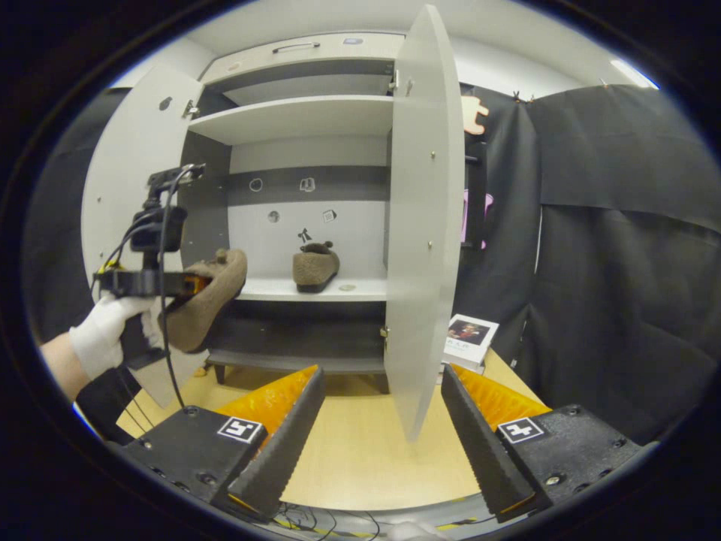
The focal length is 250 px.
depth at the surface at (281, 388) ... 4.4 in
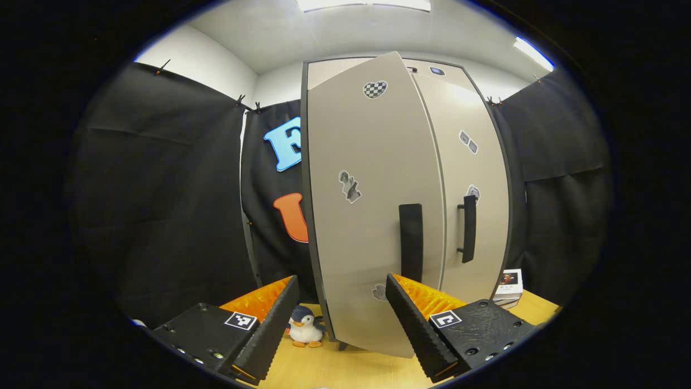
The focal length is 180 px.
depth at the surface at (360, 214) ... 12.4 in
